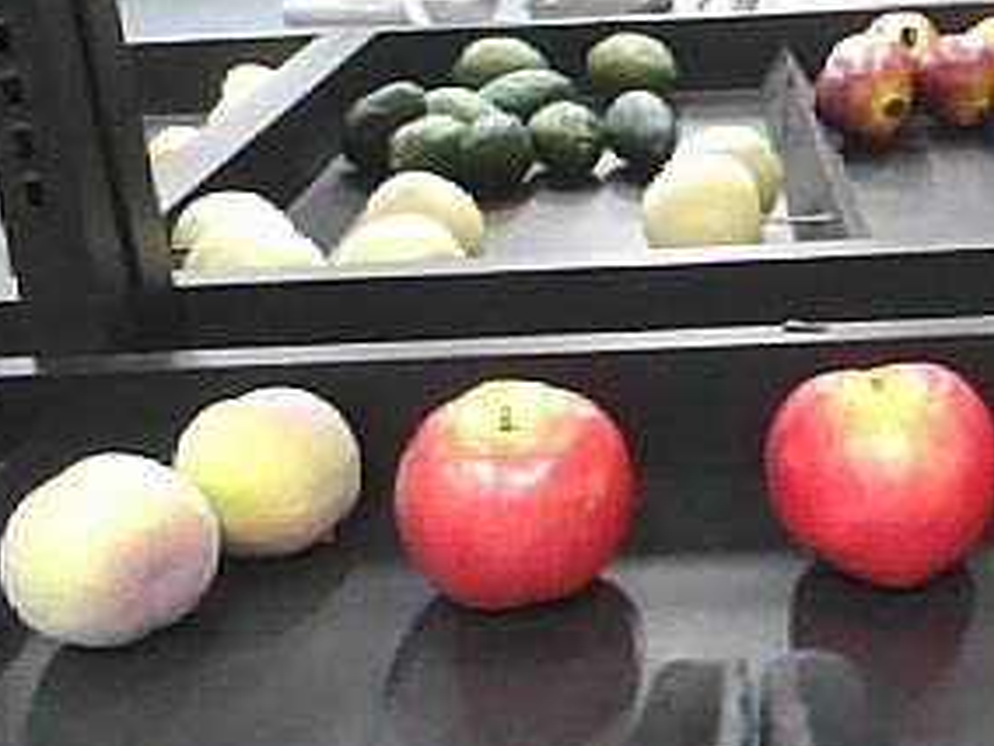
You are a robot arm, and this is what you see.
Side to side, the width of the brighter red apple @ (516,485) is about 97 millimeters.
